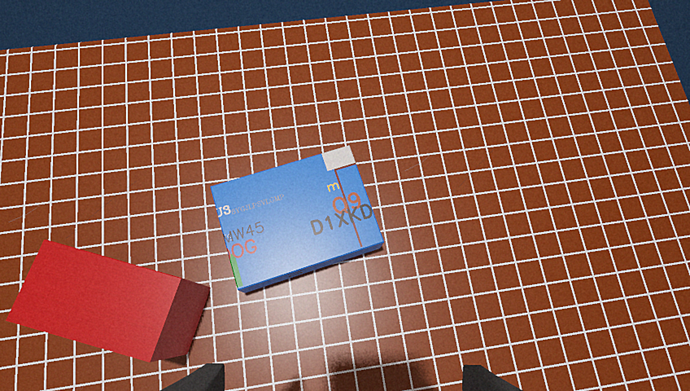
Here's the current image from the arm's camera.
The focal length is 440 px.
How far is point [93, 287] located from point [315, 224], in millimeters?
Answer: 147
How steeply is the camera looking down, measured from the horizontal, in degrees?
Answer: 74
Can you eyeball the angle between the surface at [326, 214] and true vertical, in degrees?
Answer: 90
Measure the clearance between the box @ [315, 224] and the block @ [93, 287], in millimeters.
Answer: 24
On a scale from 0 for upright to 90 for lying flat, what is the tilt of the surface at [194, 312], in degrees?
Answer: 0
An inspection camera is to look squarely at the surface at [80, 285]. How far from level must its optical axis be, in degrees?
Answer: 90
